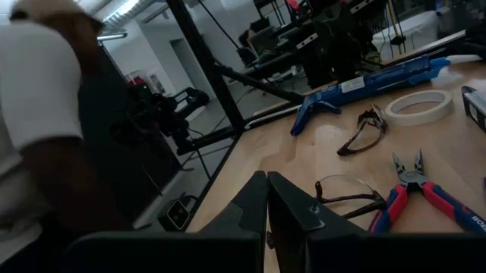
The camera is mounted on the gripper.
left or right for the pliers seen at <414, 182>
Reply in plain English.

Compared with the jaws, the pliers seen at <414, 182> is off to the right.

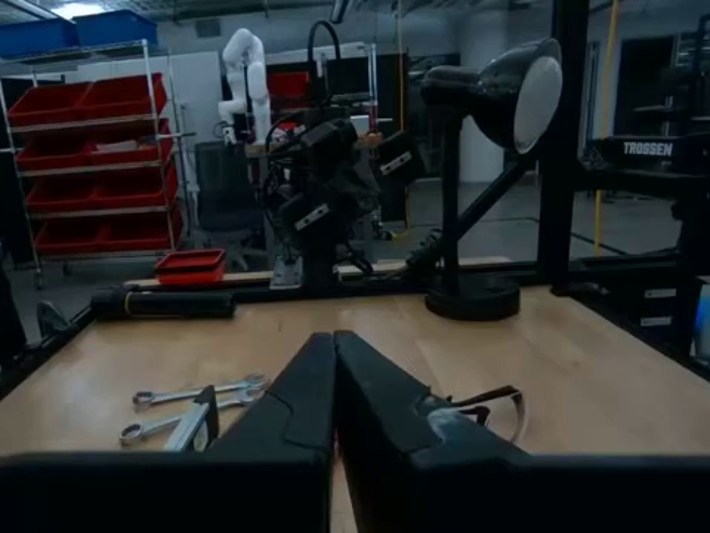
left or right for the slim silver wrench seen at <148, 399>
Reply in plain English.

Compared with the jaws, the slim silver wrench seen at <148, 399> is off to the left.

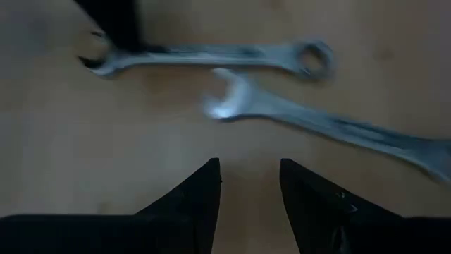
left or right for the silver wrench seen at <282, 56>
Reply in plain English.

Compared with the jaws, the silver wrench seen at <282, 56> is off to the right.

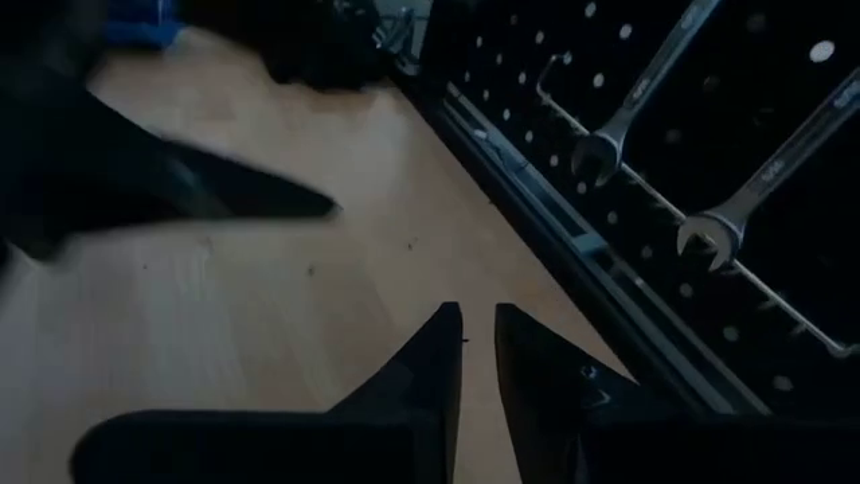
left or right for the wrench seen at <718, 223>
Reply in plain English.

Compared with the jaws, the wrench seen at <718, 223> is off to the right.

